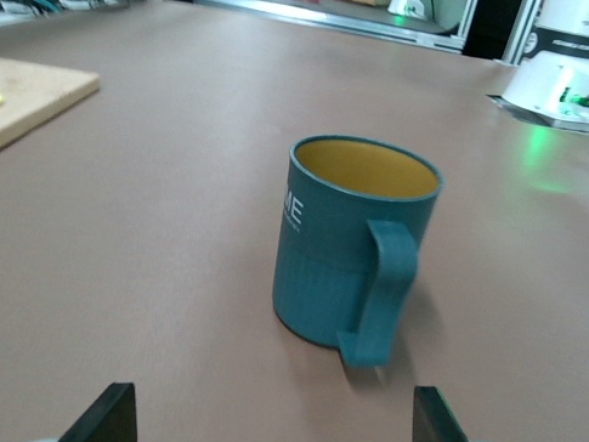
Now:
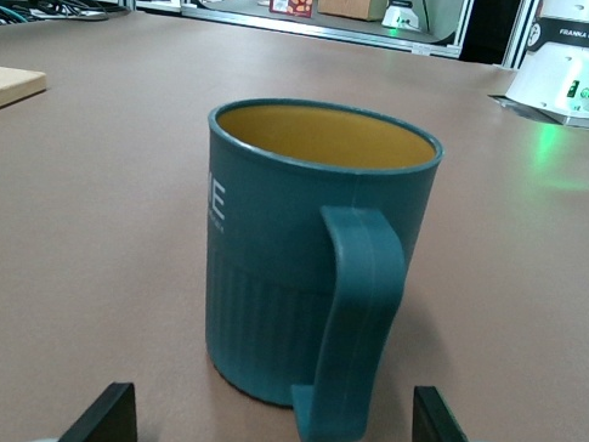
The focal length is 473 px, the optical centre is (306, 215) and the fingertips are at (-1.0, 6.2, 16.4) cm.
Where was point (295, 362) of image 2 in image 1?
[341, 317]
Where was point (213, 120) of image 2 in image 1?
[292, 154]
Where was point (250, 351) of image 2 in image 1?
[311, 309]
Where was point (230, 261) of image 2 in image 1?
[302, 251]
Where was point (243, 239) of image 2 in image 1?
[313, 237]
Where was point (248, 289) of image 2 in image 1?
[314, 270]
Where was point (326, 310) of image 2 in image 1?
[366, 285]
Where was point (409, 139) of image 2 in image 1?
[420, 169]
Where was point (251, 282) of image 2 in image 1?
[317, 265]
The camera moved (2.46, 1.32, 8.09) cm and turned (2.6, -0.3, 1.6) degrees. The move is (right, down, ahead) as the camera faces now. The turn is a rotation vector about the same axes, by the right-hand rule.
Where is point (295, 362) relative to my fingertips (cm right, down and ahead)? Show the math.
In image 1: (341, 317)
Lens distortion: small
Without the rotation = (341, 317) rotated by (-2.6, 0.3, -1.6) degrees = (347, 339)
Disparity in x = 347 - 295 = 52 px
Pixels from centre = 347 - 306 = 41 px
Depth = (focal length * move right - pixels from centre * move ahead) / disparity = (473 * 2.46 - 41 * 8.09) / 52 = (1163.58 - 331.69) / 52 = 831.89 / 52 = 16.0 cm
Right of the camera = (x - centre x) * depth / focal length = (295 - 306) * 16.0 / 473 = -0.4 cm
Down from the camera = (y - centre y) * depth / focal length = (362 - 215) * 16.0 / 473 = 5.0 cm
From the fingertips = (right, down, depth) - fingertips = (-0.4, 5.0, 16.0) - (-1.0, 6.2, 16.4) = (0.6, -1.2, -0.4) cm
Is that point where the fingertips would close? maybe
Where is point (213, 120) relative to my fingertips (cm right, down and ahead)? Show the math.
In image 1: (292, 154)
Lens distortion: small
Without the rotation = (292, 154) rotated by (-2.6, 0.3, -1.6) degrees = (293, 176)
Disparity in x = 293 - 213 = 80 px
Pixels from centre = 293 - 306 = -13 px
Depth = (focal length * move right - pixels from centre * move ahead) / disparity = (473 * 2.46 - (-13) * 8.09) / 80 = (1163.58 - (-105.17)) / 80 = 1268.75 / 80 = 15.9 cm
Right of the camera = (x - centre x) * depth / focal length = (213 - 306) * 15.9 / 473 = -3.1 cm
Down from the camera = (y - centre y) * depth / focal length = (120 - 215) * 15.9 / 473 = -3.2 cm
From the fingertips = (right, down, depth) - fingertips = (-3.1, -3.2, 15.9) - (-1.0, 6.2, 16.4) = (-2.1, -9.4, -0.5) cm
Is that point where the fingertips would close? no
